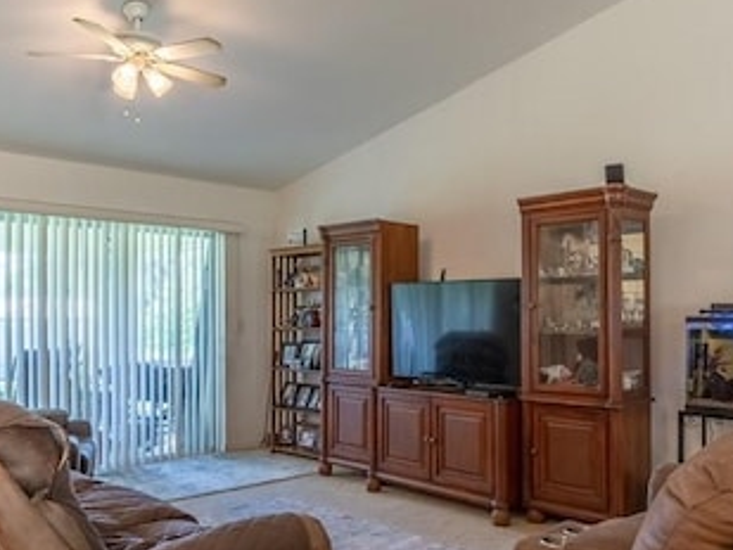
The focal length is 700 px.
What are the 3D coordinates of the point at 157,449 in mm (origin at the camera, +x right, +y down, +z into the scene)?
(-1747, 1477, 5865)

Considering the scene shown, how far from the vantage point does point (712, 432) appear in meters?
3.92

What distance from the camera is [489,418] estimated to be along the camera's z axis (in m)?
4.32

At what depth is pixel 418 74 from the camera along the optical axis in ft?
16.3

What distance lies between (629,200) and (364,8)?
6.04ft

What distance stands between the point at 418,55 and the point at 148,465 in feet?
12.4

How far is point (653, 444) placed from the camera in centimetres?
420

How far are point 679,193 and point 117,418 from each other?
444 centimetres

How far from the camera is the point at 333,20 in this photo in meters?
4.09

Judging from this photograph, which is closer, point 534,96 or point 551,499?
point 551,499

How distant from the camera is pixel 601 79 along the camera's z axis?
14.9 ft

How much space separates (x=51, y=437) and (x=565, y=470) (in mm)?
3054

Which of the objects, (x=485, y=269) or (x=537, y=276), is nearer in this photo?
(x=537, y=276)

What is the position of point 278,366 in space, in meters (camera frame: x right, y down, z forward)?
(-0.81, 0.86, 6.51)

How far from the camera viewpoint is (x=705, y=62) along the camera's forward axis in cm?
410

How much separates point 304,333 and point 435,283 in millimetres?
1806

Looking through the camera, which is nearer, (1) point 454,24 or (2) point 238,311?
(1) point 454,24

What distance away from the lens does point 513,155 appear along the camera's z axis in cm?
497

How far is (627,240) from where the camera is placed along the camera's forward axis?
4021mm

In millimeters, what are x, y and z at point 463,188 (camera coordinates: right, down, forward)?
(733, -634, 5268)

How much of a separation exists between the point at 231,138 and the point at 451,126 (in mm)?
1690

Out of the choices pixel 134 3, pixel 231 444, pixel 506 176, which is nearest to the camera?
pixel 134 3

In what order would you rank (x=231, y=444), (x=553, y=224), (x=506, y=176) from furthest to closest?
1. (x=231, y=444)
2. (x=506, y=176)
3. (x=553, y=224)
